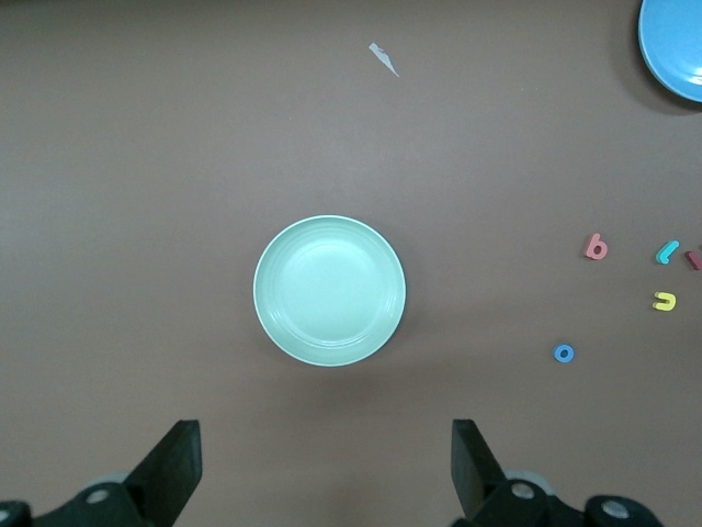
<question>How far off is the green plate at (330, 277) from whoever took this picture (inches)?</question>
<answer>22.4 inches</answer>
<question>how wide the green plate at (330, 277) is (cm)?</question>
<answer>19.7 centimeters</answer>
